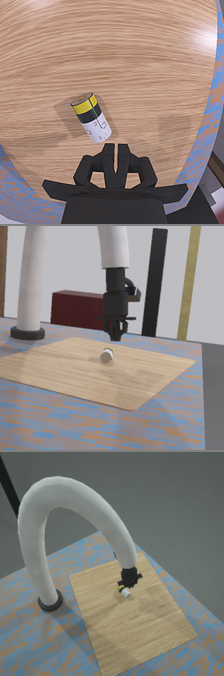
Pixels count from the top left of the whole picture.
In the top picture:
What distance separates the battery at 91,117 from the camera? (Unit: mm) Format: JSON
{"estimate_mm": 124}
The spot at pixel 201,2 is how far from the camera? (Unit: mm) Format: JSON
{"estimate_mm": 90}
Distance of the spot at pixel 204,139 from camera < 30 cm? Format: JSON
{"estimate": true}
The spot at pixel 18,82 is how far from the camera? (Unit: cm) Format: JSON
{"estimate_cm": 12.3}
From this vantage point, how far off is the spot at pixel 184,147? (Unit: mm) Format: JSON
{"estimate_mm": 197}
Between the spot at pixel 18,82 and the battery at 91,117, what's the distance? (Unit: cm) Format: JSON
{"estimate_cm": 10.2}
